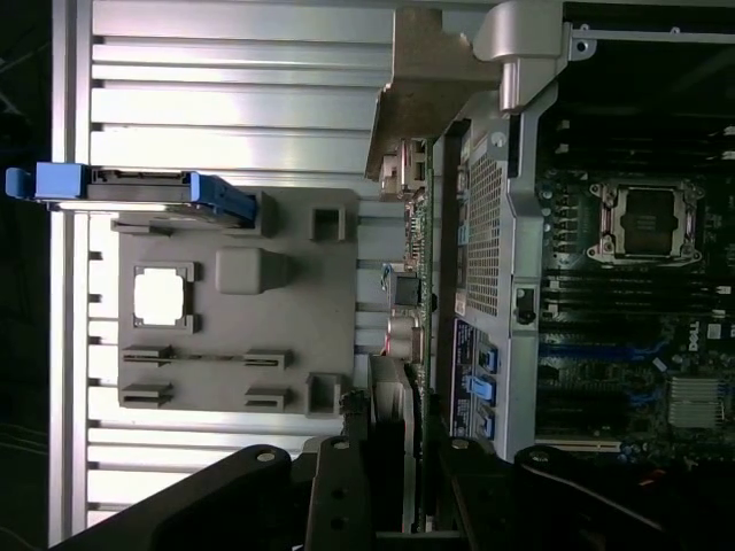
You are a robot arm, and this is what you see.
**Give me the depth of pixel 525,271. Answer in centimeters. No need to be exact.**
25

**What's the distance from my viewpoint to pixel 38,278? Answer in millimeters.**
1266

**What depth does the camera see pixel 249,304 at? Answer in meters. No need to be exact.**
0.41

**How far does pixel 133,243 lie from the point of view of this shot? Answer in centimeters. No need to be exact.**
41

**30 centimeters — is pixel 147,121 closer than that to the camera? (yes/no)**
no

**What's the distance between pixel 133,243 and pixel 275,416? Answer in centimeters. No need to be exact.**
21

